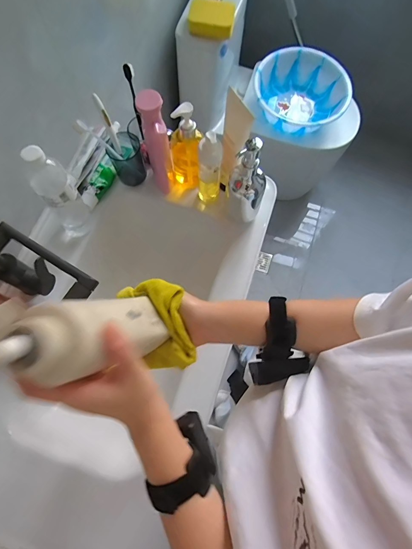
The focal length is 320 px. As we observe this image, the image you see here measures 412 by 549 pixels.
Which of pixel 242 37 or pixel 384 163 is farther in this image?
pixel 384 163

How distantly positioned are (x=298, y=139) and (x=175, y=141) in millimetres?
685

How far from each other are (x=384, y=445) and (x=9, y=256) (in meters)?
0.585

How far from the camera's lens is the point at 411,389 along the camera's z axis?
0.222 m

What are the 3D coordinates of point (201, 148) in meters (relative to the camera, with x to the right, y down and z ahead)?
(-0.008, -0.220, 0.566)

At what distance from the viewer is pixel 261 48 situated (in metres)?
1.211

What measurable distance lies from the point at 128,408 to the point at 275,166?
4.109ft

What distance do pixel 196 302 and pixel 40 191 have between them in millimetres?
349

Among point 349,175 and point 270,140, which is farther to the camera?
point 349,175

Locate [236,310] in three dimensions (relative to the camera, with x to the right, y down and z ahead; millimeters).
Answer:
(37, 44, 387)

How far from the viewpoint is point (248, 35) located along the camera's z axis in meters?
1.166

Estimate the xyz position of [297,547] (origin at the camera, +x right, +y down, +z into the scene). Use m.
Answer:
(0.063, 0.189, 0.217)

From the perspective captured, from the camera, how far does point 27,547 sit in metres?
0.496

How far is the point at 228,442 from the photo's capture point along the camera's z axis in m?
0.364

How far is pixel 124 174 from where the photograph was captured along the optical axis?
0.702 m

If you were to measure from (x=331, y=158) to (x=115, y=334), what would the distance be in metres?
1.288

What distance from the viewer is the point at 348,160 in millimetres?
1361

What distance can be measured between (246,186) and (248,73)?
0.928 meters

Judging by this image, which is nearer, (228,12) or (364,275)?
(228,12)

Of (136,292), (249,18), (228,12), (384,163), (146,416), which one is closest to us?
(146,416)

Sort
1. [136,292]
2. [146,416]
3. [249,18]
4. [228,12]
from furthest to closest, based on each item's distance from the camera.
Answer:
[249,18] → [228,12] → [136,292] → [146,416]

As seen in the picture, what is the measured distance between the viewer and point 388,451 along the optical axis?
0.207m

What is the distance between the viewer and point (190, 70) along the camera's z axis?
1.041 m
